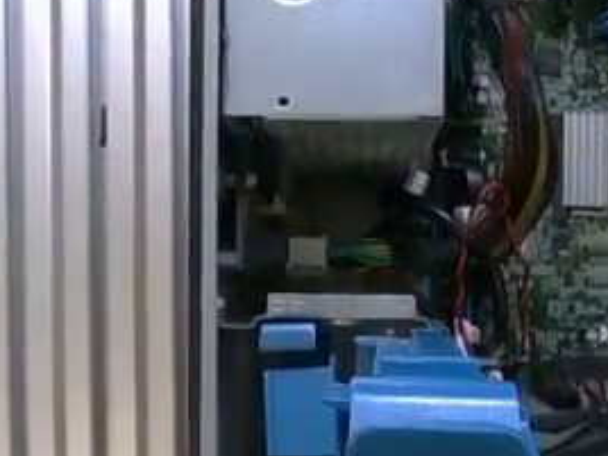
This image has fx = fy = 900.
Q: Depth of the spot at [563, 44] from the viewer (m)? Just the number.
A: 0.40
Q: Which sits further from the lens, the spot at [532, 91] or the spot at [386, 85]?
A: spot at [532, 91]
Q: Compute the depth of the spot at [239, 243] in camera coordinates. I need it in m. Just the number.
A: 0.28
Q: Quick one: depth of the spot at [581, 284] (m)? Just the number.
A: 0.39
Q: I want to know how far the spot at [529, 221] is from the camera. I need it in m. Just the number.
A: 0.34
